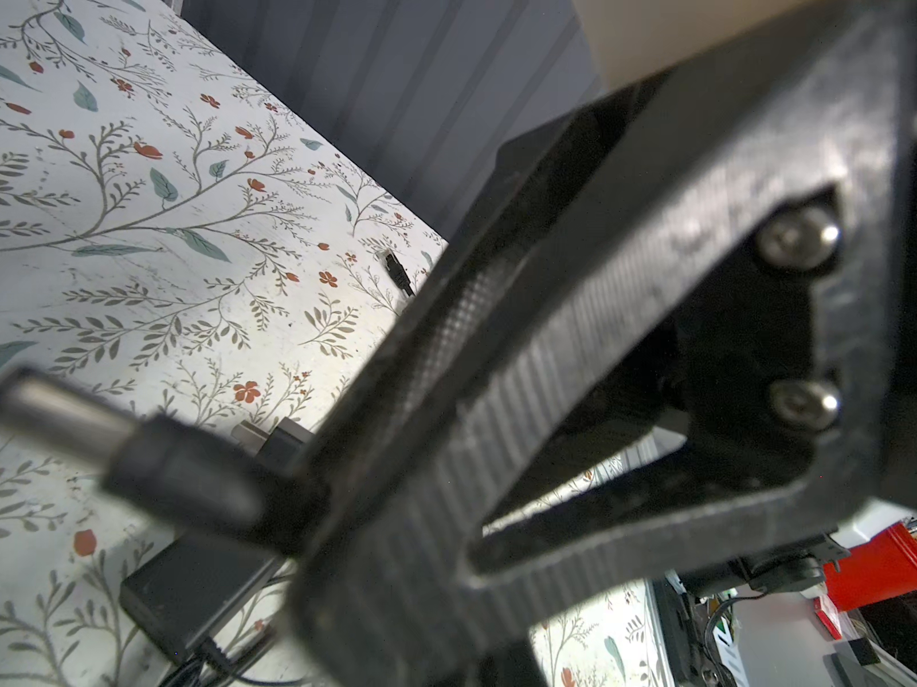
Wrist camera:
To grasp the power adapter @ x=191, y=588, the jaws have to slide left.
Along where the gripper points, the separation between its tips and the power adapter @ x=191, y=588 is 0.03 m.
